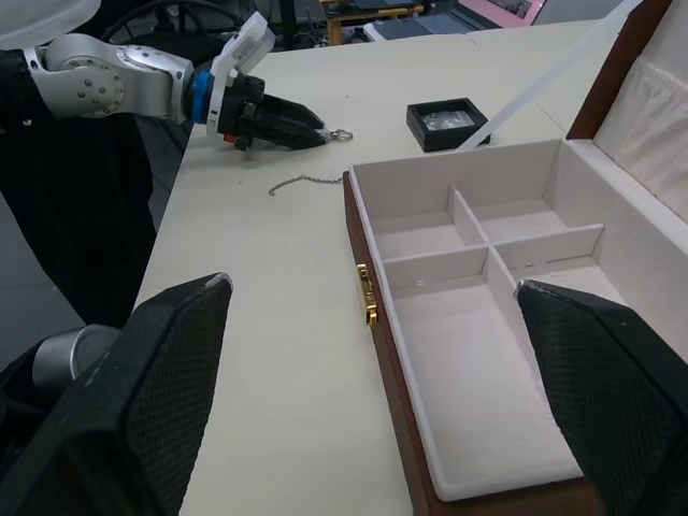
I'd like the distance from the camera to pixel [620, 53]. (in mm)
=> 274 millimeters
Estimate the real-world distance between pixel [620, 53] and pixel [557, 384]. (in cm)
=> 28.4 centimeters
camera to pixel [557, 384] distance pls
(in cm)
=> 8.6 centimeters
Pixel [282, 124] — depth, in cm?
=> 41.6 centimeters
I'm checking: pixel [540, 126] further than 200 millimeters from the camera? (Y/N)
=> Y
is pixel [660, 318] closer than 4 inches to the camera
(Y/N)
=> N
